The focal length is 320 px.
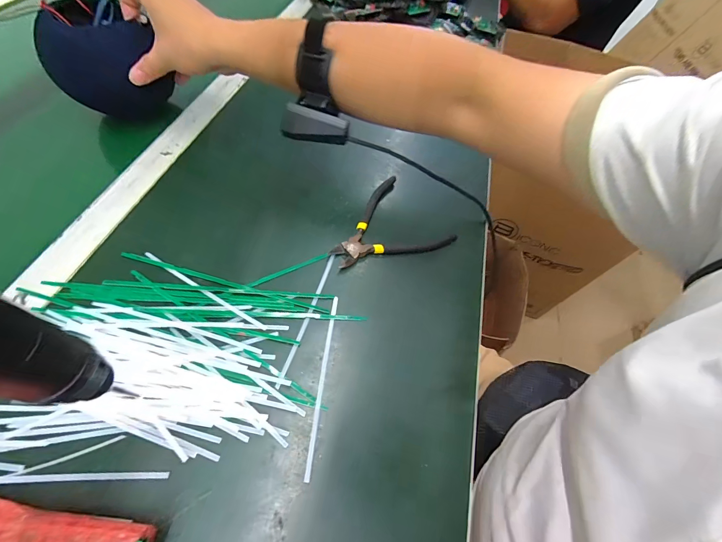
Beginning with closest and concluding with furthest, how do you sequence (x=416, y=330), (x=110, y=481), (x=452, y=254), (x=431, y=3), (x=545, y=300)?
(x=110, y=481), (x=416, y=330), (x=452, y=254), (x=431, y=3), (x=545, y=300)

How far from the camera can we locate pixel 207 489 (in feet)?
0.768

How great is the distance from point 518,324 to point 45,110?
36.91 inches

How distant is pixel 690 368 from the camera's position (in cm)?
19.5

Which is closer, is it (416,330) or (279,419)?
(279,419)

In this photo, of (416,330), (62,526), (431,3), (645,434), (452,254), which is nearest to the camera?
(62,526)

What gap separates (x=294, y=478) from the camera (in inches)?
9.59

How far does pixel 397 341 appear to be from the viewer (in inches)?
12.35

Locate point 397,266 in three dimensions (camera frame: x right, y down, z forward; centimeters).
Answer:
(4.0, -0.5, 35.5)

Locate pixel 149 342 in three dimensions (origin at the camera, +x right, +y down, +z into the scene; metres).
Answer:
(-0.182, 0.062, 0.275)

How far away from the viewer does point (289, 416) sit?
0.263 meters

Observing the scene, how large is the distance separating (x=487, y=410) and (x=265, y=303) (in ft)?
1.076

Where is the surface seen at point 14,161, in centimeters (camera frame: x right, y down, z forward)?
(-45.2, -14.2, 41.7)

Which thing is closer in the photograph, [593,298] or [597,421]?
[597,421]

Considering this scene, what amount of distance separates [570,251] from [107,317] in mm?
1006

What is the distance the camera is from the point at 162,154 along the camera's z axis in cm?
40.0

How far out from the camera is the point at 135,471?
23.4 centimetres

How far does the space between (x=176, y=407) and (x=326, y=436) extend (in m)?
0.121

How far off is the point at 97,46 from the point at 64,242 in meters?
0.229

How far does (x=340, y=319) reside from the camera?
31.4 centimetres

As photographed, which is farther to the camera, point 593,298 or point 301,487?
point 593,298

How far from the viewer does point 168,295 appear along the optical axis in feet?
0.991

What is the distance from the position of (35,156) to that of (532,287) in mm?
1171
